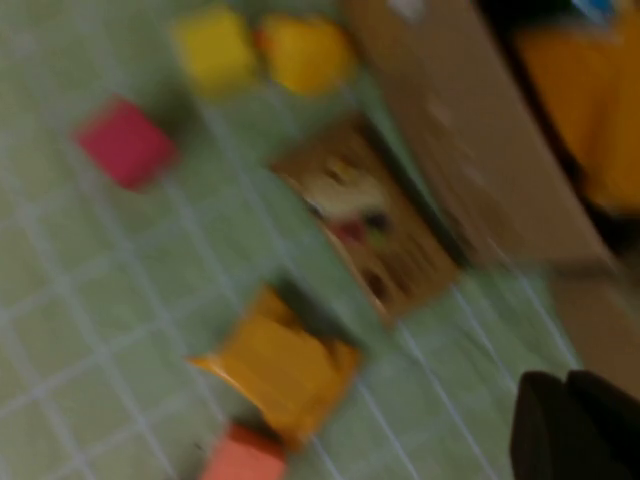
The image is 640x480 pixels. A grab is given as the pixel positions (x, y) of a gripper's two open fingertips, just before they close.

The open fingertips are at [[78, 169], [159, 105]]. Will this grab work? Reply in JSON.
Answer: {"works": true}

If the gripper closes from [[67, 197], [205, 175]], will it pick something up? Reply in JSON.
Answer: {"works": false, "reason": "slips"}

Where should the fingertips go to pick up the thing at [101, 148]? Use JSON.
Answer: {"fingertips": [[94, 184], [169, 117]]}

